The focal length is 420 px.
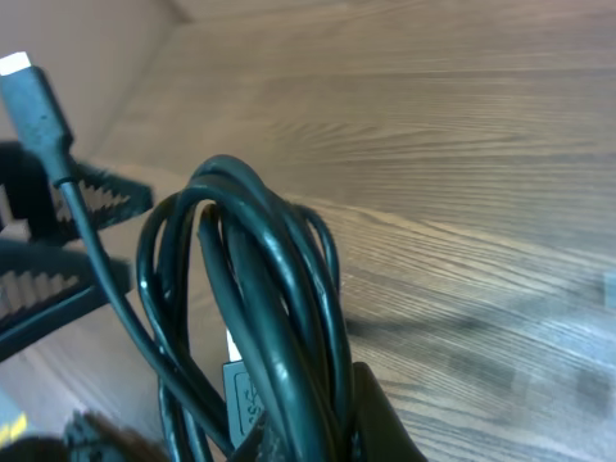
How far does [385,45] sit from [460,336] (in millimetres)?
441

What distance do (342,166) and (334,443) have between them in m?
0.499

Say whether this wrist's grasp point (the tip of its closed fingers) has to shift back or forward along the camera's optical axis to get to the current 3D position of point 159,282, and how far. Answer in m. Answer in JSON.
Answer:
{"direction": "forward", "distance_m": 0.025}

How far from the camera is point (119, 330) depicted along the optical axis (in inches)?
24.94

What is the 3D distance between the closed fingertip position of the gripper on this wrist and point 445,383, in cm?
31.8

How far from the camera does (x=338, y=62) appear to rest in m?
0.648

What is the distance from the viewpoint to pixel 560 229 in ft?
1.227

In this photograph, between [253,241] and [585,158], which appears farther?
[585,158]

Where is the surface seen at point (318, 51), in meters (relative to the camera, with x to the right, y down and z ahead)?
(0.019, -0.295, 0.685)

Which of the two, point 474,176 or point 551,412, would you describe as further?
point 474,176

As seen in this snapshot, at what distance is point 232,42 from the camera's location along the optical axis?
843mm

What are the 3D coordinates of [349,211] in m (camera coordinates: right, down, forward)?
(0.052, -0.024, 0.510)

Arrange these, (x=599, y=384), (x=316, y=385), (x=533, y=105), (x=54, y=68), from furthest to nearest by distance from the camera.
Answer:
1. (x=54, y=68)
2. (x=533, y=105)
3. (x=599, y=384)
4. (x=316, y=385)

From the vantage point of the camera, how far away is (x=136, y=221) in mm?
731

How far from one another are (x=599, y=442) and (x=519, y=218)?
201 millimetres

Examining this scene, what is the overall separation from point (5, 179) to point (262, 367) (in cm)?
24.0

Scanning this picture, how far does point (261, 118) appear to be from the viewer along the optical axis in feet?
2.237

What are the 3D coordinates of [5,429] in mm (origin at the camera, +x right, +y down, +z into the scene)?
(-454, 300, 666)

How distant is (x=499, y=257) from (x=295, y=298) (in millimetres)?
368

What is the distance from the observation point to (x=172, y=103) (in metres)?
0.854

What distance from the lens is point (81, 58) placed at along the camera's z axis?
881mm

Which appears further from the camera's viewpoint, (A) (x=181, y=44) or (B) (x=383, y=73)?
(A) (x=181, y=44)

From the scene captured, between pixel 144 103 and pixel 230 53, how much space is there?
0.228m

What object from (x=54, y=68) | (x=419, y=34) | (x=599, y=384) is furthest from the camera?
(x=54, y=68)

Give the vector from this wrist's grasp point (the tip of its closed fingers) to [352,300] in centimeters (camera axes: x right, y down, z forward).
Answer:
(4.1, 4.2, 36.0)

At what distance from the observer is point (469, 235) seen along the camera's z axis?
41.8 cm

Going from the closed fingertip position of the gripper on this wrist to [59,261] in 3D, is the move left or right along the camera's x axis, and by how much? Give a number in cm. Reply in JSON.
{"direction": "left", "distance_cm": 10.2}
